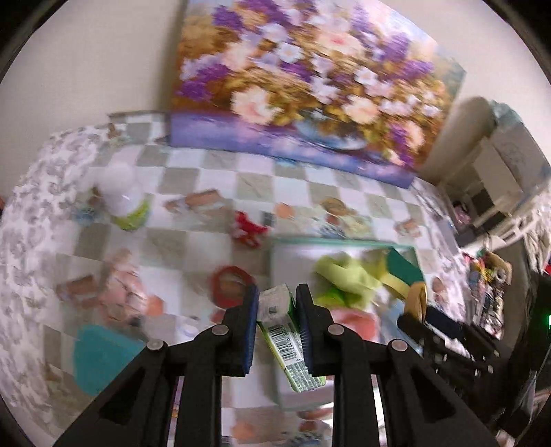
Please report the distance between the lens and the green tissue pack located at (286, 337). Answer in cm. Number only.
9.9
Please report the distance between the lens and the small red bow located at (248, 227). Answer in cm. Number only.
29.3
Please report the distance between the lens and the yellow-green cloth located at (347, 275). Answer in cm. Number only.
27.7
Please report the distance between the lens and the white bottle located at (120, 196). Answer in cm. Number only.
19.2
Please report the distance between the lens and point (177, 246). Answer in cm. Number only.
27.7
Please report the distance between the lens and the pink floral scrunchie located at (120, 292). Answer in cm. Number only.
20.1
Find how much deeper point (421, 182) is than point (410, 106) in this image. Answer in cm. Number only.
22.1
